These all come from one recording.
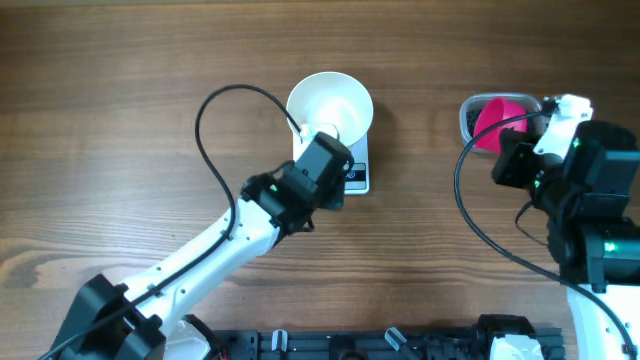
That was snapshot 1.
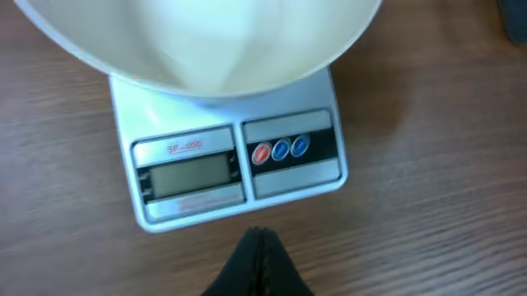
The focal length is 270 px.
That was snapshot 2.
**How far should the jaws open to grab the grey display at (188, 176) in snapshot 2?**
2.0 centimetres

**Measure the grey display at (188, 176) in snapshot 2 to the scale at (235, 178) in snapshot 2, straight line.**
3.1 centimetres

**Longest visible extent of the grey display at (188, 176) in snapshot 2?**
5.1 centimetres

